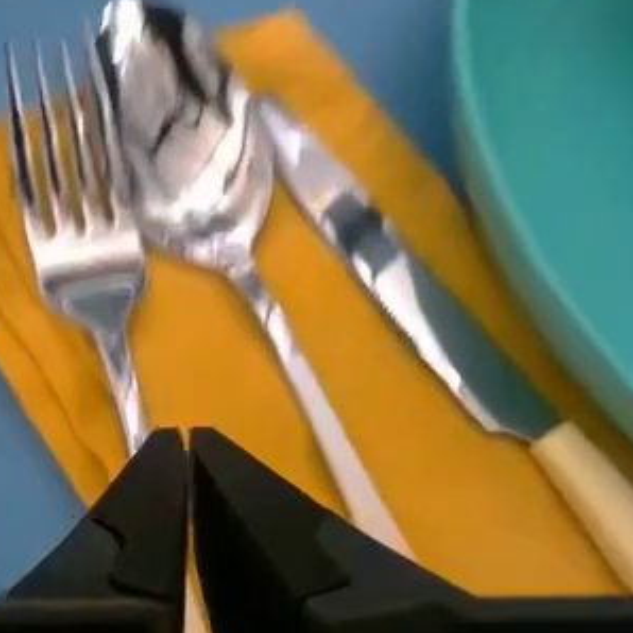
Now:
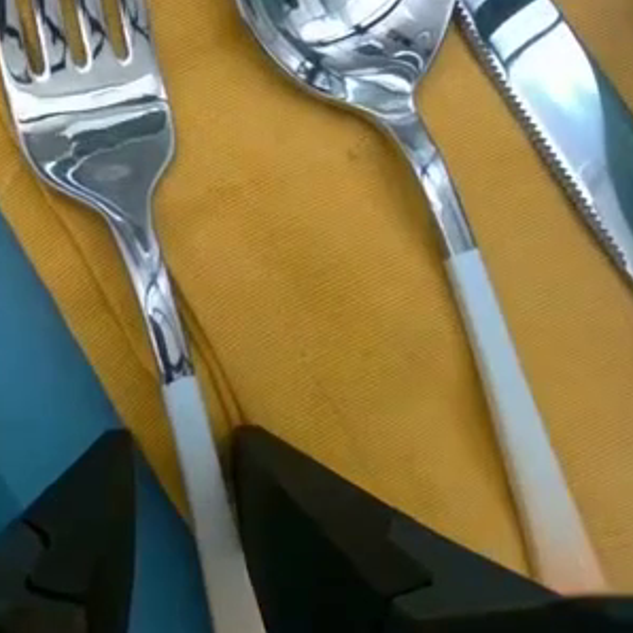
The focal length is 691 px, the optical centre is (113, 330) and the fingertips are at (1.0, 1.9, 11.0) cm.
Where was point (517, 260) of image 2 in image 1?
[334, 360]
